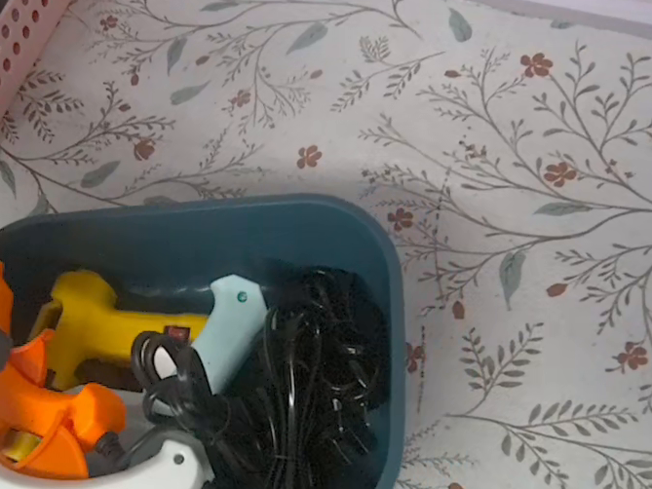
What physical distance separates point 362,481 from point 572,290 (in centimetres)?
14.8

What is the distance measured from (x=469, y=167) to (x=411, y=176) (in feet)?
0.11

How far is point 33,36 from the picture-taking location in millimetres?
513

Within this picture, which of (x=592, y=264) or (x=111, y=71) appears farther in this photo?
(x=111, y=71)

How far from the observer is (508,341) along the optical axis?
35.5cm

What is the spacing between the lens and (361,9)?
49.0 cm

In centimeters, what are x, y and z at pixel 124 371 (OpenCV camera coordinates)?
(-11.4, 6.7, 35.3)

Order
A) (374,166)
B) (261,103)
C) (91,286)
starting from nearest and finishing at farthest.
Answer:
(91,286) → (374,166) → (261,103)

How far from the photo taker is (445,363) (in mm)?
353

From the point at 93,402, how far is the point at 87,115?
0.26 m

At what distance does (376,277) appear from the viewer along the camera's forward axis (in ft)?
1.10

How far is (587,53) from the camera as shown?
1.448 feet

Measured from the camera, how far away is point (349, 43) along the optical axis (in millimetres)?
477

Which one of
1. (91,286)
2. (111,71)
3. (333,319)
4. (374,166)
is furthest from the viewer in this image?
(111,71)

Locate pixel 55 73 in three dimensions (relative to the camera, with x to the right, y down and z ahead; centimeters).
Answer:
(-21.3, -12.2, 51.3)

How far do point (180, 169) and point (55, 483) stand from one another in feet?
0.77

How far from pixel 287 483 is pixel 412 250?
0.492 feet

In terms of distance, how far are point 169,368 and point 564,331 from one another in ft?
0.67

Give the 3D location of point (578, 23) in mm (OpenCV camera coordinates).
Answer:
(154, -124, 454)

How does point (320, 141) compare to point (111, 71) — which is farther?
point (111, 71)

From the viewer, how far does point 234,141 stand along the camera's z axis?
45.2 cm

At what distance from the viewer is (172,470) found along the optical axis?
269mm

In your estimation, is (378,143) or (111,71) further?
(111,71)
